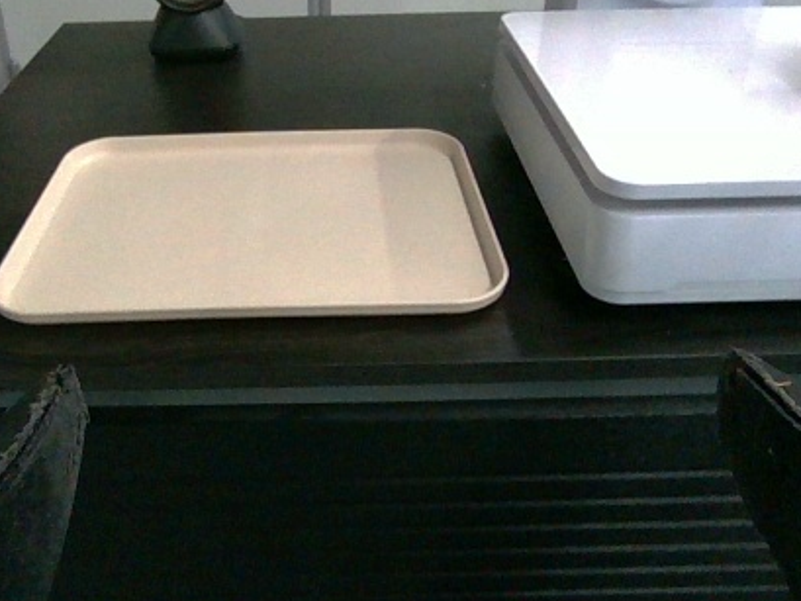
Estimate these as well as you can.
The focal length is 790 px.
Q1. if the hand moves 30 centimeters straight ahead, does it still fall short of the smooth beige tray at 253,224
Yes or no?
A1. yes

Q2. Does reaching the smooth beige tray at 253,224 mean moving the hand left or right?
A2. left

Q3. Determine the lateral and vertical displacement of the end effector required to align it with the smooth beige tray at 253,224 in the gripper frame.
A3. left 5.4 centimeters, down 21.2 centimeters

